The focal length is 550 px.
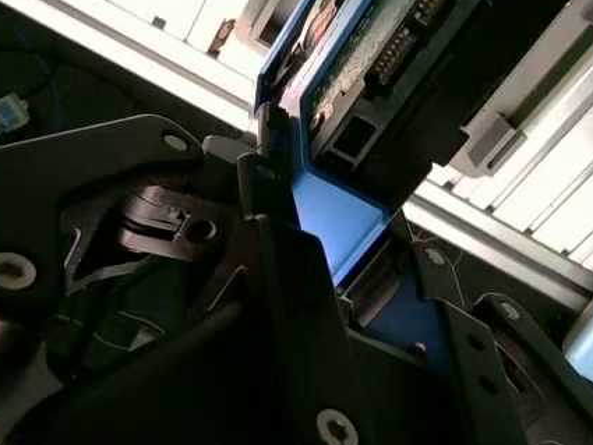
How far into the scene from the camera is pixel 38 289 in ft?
0.221

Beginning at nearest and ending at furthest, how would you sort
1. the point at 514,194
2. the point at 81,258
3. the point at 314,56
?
the point at 81,258 < the point at 314,56 < the point at 514,194

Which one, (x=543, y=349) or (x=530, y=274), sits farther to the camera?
(x=530, y=274)

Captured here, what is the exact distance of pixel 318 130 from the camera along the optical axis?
0.139m

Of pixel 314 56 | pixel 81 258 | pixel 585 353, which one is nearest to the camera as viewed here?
pixel 81 258

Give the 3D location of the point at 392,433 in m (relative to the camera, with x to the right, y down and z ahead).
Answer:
(0.014, 0.030, 0.080)

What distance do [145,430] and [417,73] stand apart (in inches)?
3.53

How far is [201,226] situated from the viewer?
11.2 centimetres

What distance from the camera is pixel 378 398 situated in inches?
3.34

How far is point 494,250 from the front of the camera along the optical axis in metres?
0.452

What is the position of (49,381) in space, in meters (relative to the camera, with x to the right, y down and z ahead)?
(-0.031, 0.020, 0.068)

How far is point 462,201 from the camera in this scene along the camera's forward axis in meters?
0.429

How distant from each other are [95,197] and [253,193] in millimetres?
31

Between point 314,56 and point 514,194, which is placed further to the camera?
point 514,194

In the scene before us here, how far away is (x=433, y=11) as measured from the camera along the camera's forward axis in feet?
0.377

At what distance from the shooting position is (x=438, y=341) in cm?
10.0

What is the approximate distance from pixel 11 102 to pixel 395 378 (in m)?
1.360

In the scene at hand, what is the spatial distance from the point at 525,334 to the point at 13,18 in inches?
51.50

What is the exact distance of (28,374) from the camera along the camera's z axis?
6.8 cm

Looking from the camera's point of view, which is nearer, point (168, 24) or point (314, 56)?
point (314, 56)

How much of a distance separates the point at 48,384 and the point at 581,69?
37.5 centimetres

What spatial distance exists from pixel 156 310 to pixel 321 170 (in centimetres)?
148.7

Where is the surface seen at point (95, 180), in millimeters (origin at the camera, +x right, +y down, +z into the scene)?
(-33, -7, 89)
